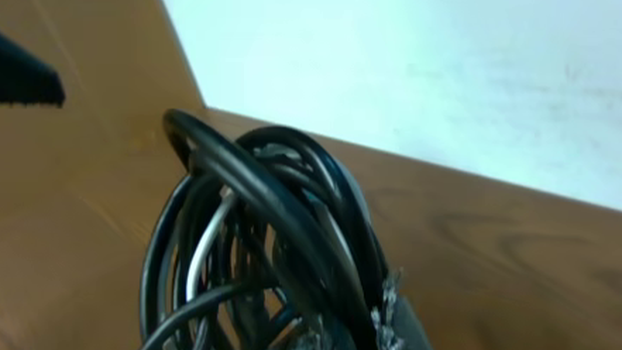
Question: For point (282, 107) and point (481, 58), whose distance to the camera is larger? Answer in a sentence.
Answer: The farther one is point (282, 107).

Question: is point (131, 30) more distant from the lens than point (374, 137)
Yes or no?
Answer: yes

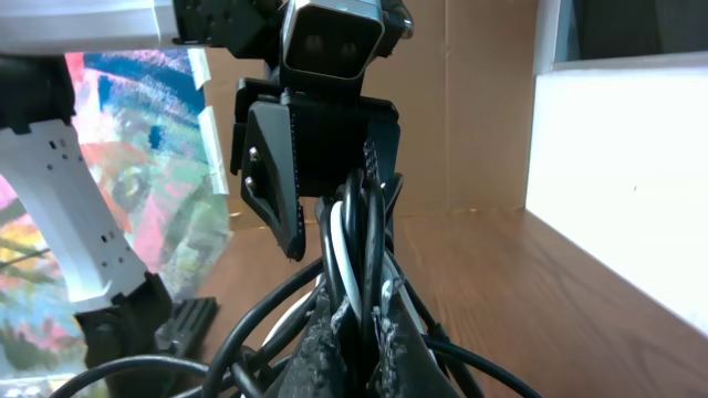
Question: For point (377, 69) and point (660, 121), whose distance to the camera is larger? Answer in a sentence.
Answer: The farther one is point (377, 69).

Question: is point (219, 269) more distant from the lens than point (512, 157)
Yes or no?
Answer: no

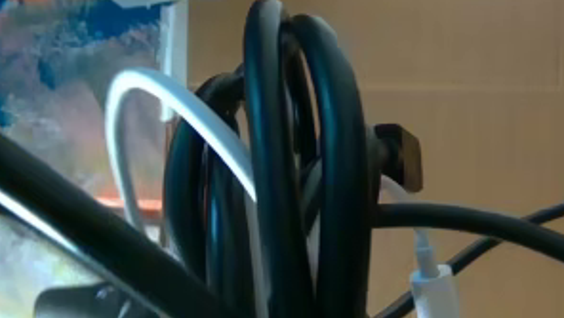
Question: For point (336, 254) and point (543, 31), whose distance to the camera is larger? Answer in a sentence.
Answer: The farther one is point (543, 31).

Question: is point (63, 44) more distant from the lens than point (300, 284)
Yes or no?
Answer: yes

